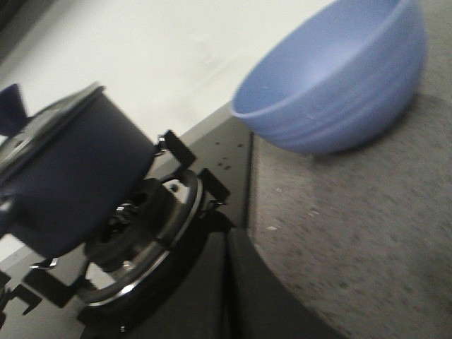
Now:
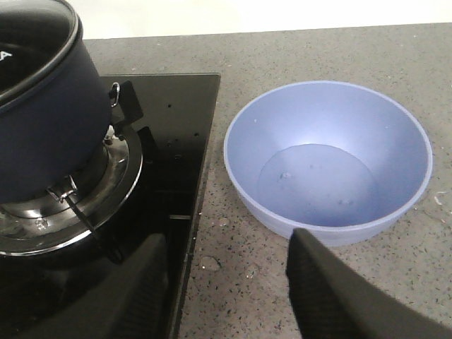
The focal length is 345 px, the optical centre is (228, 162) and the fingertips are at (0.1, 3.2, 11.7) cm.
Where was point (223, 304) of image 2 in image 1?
[292, 248]
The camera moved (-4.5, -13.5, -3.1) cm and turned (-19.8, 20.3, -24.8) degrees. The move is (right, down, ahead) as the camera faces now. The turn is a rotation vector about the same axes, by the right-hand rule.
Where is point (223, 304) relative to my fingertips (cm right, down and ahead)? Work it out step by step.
Same point in image 1: (292, 248)
Lens distortion: small
Corrected for the turn = (292, 248) rotated by (19.8, -20.3, 24.8) degrees = (155, 122)
Shift in y = 122 - 304 = -182 px
Pixels from centre = 122 - 162 = -40 px
Depth = (focal length * move down - pixels from centre * move ahead) / shift = (345 * (-13.5) - (-40) * (-3.1)) / (-182) = (-4657.5 - 124) / (-182) = -4781.5 / (-182) = 26.3 cm
Right of the camera = (x - centre x) * depth / focal length = (223 - 228) * 26.3 / 345 = -0.4 cm
Down from the camera = (y - centre y) * depth / focal length = (304 - 162) * 26.3 / 345 = 10.8 cm
Offset = (right, down, depth) - fingertips = (-0.4, 10.8, 26.3) - (0.1, 3.2, 11.7) = (-0.5, 7.6, 14.6) cm
Between the fingers? no
